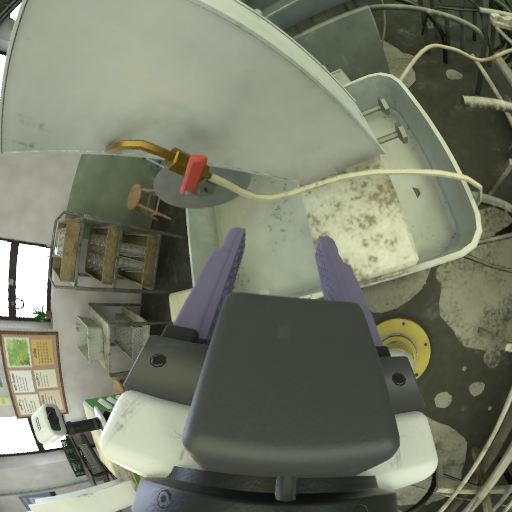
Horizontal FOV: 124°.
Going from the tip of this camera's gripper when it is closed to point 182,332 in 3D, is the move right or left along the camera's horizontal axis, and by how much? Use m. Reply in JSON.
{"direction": "left", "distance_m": 0.043}

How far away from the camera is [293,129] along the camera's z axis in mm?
311

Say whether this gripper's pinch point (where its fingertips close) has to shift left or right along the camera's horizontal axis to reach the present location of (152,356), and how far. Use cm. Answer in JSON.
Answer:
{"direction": "left", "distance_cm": 4.6}

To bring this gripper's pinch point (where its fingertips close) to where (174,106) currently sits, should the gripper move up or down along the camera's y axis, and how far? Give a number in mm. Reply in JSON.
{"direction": "up", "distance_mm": 169}

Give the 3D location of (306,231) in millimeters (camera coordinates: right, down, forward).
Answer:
(156, -76, 718)

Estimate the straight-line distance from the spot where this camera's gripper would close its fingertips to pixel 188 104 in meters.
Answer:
0.209

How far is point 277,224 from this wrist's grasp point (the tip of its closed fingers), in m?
0.623

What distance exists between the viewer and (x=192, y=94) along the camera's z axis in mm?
223

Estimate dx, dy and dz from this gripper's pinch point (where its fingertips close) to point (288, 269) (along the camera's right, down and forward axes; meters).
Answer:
(0.084, 0.052, 0.572)

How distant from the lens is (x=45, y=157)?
1556mm

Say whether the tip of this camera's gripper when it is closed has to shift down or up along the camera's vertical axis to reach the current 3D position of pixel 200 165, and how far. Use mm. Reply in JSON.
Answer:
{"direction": "up", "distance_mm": 83}

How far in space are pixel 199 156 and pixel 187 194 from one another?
0.060 meters

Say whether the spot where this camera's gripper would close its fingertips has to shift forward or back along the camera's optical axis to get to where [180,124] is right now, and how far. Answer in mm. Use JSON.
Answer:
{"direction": "forward", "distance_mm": 97}

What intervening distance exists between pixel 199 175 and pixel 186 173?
0.014 meters

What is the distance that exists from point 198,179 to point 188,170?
2.0cm

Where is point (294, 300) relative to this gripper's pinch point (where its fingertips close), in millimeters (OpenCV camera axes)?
(-10, 19, -118)

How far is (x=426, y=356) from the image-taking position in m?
0.993

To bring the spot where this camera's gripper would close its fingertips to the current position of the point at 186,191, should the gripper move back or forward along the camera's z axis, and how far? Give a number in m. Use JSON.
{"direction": "forward", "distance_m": 0.098}

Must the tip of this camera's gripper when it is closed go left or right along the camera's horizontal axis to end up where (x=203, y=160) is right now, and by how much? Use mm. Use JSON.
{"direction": "left", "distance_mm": 71}

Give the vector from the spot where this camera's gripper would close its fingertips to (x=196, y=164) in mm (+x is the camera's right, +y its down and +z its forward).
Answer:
(-78, -83, 56)
